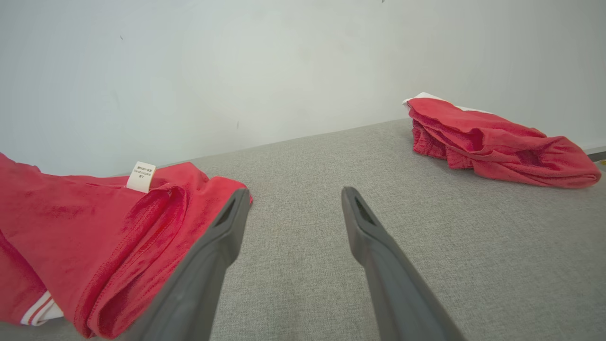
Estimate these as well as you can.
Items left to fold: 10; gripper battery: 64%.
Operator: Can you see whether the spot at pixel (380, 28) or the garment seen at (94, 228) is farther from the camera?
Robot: The spot at pixel (380, 28).
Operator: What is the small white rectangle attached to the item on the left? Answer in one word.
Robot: Label
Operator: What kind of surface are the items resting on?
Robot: A flat grey surface
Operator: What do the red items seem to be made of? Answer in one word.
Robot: Fabric
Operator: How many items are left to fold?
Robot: There are 10 items left to fold.
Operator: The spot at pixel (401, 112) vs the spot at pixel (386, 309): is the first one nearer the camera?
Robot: No.
